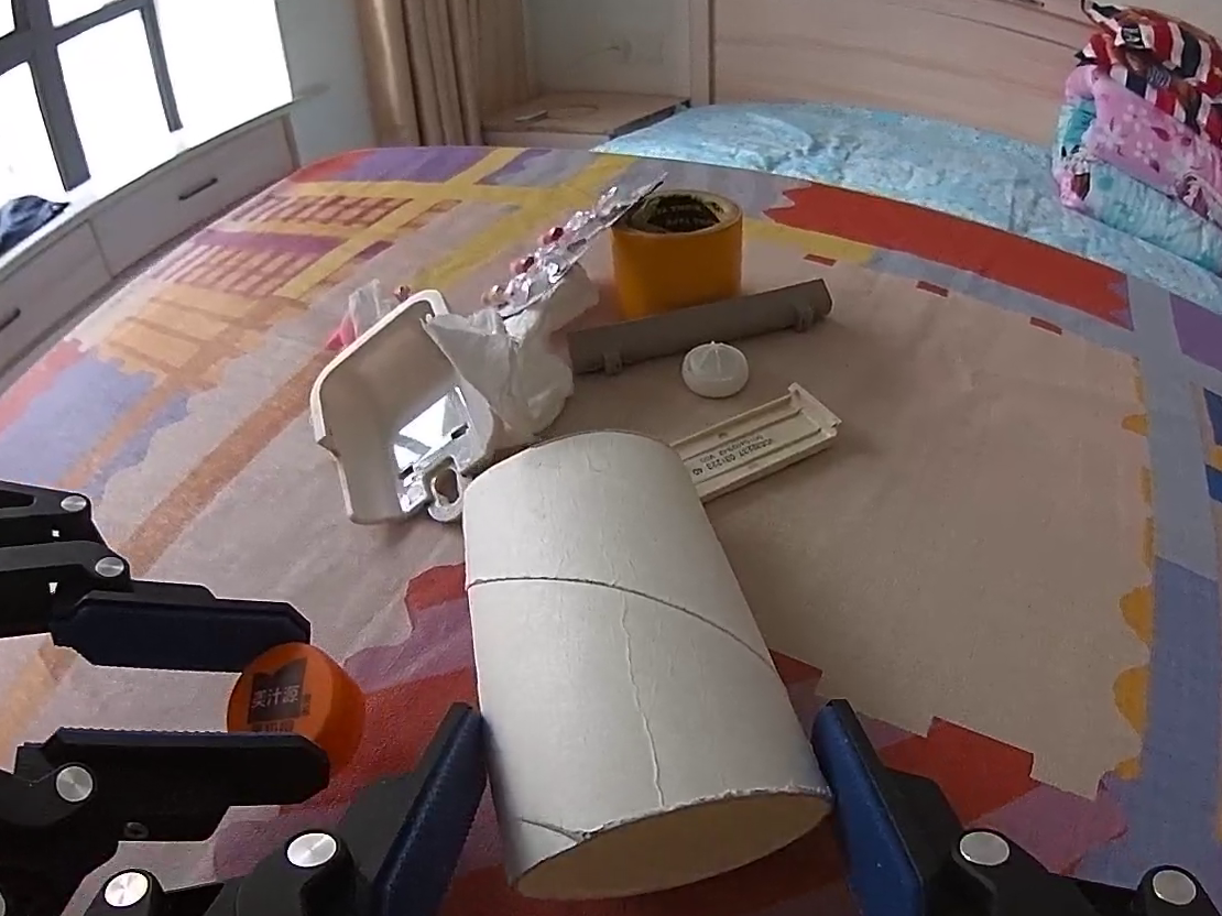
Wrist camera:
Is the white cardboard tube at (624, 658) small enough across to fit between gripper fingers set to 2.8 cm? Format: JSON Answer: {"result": false}
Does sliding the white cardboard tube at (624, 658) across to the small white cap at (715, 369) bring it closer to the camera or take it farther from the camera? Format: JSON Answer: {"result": "farther"}
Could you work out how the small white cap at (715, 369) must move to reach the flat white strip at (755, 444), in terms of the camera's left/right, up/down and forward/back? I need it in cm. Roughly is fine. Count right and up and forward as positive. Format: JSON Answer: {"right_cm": 1, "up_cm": -3, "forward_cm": -1}
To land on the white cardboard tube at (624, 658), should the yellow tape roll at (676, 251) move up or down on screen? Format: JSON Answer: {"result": "down"}
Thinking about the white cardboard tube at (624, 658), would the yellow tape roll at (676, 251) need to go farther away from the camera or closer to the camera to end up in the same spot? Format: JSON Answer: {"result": "closer"}
